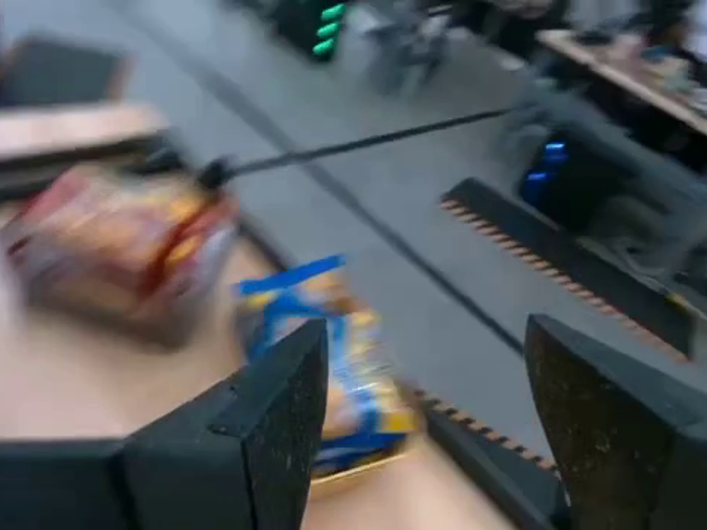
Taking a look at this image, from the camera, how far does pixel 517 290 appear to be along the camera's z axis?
2329mm

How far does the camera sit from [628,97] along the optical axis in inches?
104.04

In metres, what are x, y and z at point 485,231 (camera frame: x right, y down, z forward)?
(0.745, -0.187, 2.642)

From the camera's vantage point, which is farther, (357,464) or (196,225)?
(196,225)

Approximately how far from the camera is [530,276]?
2.462m

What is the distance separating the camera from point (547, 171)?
2.918 metres

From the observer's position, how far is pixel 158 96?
261.9 cm

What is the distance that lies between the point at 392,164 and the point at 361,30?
1.953m

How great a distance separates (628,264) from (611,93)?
103.4cm

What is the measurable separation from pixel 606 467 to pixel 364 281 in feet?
6.453

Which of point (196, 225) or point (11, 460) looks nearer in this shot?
point (11, 460)

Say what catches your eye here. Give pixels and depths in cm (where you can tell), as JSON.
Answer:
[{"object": "snack bag", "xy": [330, 368]}, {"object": "grey bin", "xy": [125, 259], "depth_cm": 47.3}]

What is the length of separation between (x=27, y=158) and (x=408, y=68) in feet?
12.872

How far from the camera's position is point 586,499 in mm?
80

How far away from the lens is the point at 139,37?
302.4cm

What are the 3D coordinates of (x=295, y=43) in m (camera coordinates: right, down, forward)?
(-0.454, -1.757, 3.791)

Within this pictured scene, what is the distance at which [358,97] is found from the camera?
11.289 ft

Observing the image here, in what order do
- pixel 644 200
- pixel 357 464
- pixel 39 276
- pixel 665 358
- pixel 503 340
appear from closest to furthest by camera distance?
1. pixel 357 464
2. pixel 39 276
3. pixel 503 340
4. pixel 665 358
5. pixel 644 200
